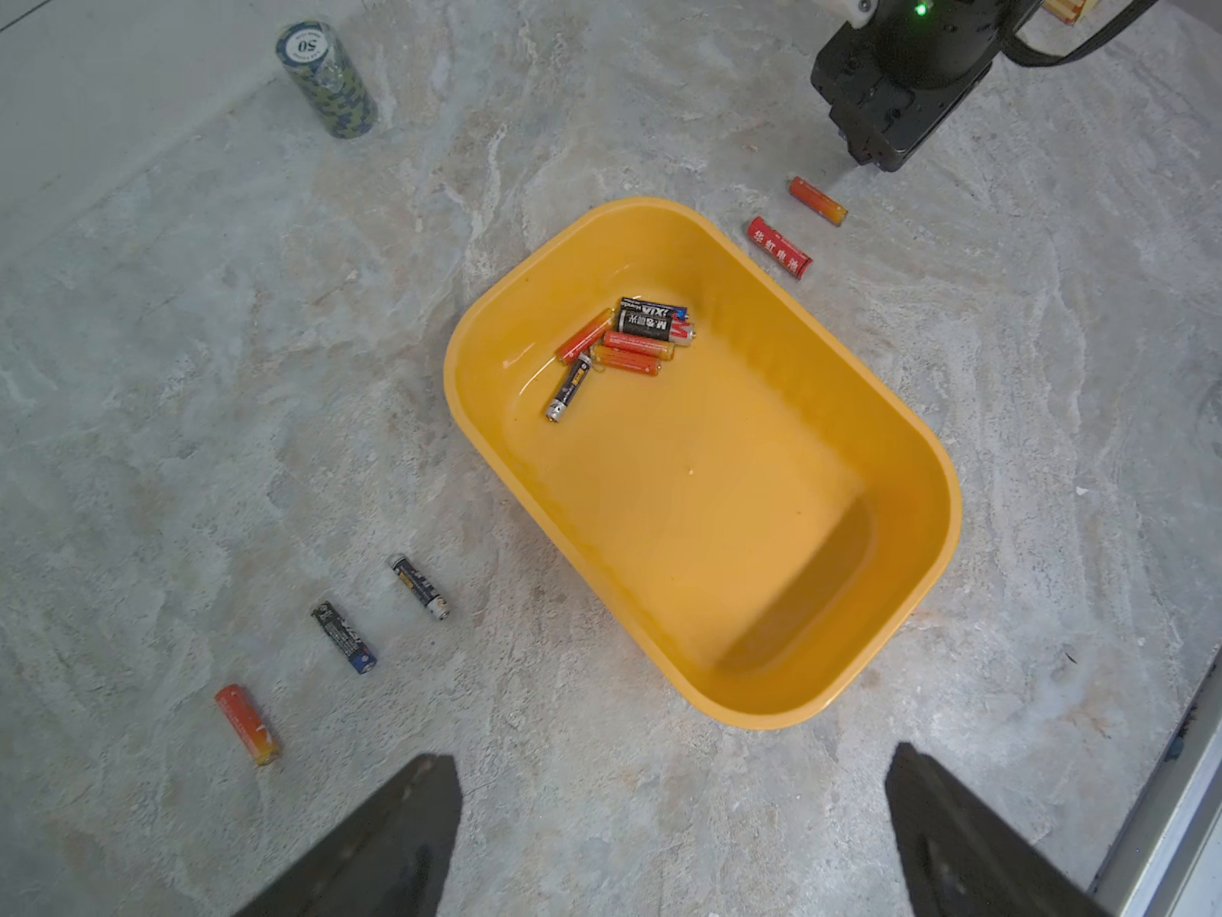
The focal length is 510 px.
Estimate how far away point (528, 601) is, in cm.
28.2
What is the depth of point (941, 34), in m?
0.251
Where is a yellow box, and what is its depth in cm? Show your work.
Pixel: (945, 493)
Opposite edges: (536, 251), (881, 649)
Size in pixels = sqrt((881 - 536)**2 + (649 - 251)**2) = 527 px
Physical size ~ 24.1 cm
Distance = focal length * physical size / size in pixels = 510 * 24.1 / 527 = 23.3 cm
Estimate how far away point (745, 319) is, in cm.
29.4
